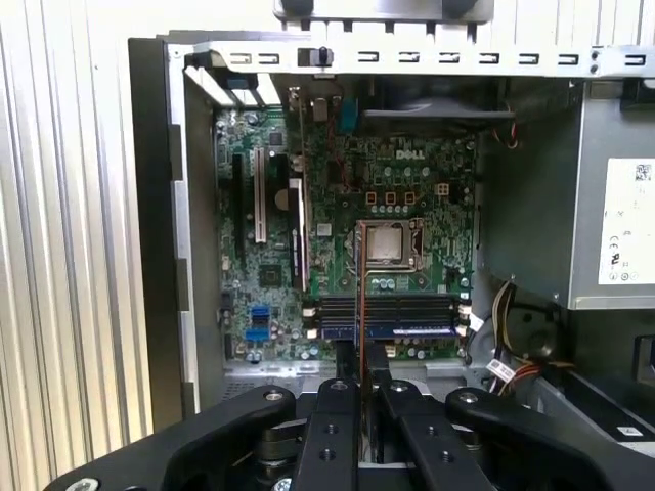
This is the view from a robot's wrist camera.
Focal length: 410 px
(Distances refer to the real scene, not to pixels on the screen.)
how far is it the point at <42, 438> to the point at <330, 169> Roughly 40.7 cm
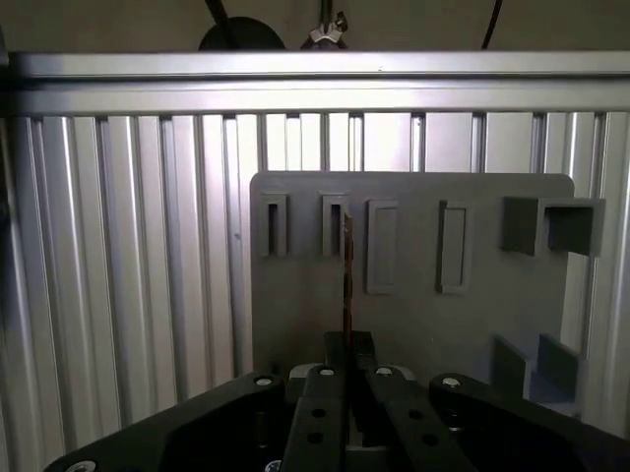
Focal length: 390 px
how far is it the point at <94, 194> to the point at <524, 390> Roughly 28.8 cm
